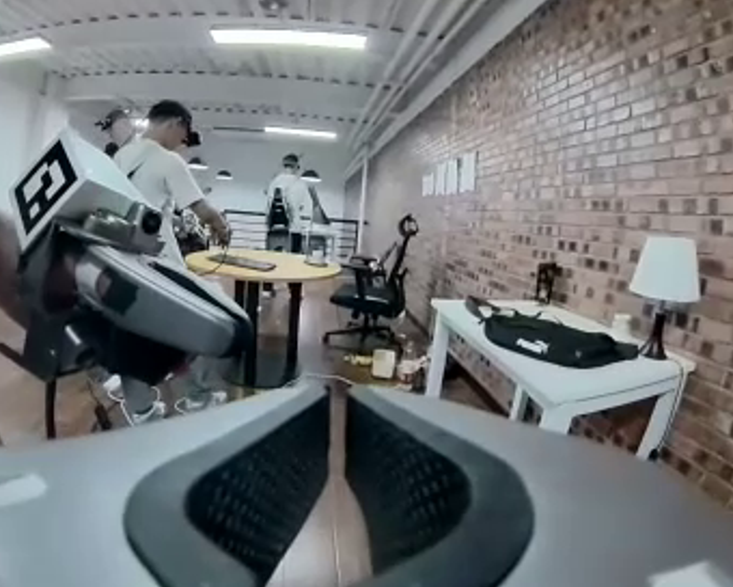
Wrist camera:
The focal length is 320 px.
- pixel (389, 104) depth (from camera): 3.9 meters
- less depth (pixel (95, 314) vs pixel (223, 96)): Pixel (95, 314)
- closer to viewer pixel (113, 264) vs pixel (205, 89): Pixel (113, 264)
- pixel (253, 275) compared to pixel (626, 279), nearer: Pixel (626, 279)
